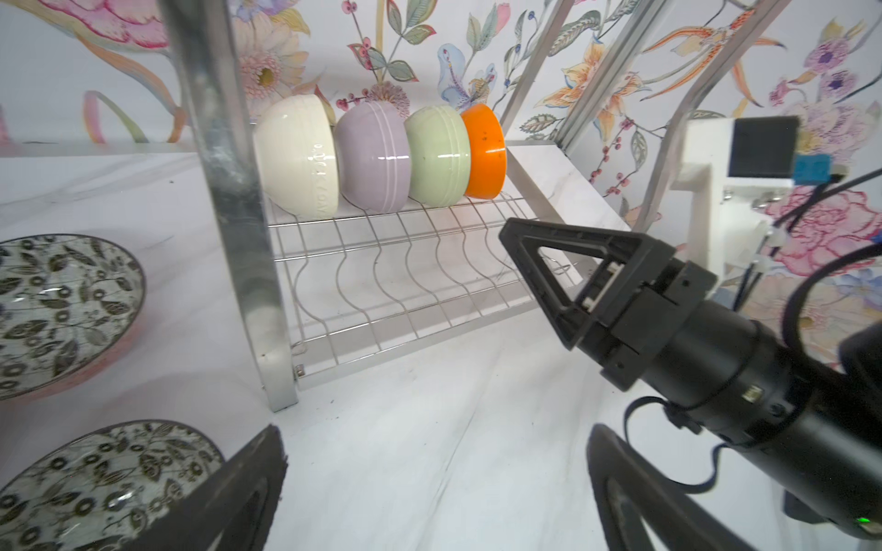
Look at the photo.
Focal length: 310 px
Which of the orange bowl seen at x=482, y=125 and the dish rack seen at x=387, y=280 is closer to the fingertips of the robot arm?
closer: the dish rack

In the gripper's frame of reference, is the small bowl seen at x=295, y=154 up or down from the jaws' axis, and how much?
It's 2.0 inches up.

What lateral offset separates the lilac bowl seen at x=372, y=146 from the gripper's fingertips?
2.3 inches left, roughly.

Which way should the end effector shift to line up with the small bowl seen at x=295, y=154, left or right?
Left.

vertical gripper-frame offset to the lilac bowl seen at x=372, y=146?
Moving 2.0 inches up aligns it.

How far does the lilac bowl seen at x=372, y=146 lie from the point of view of this shot?
Approximately 11.8 inches.

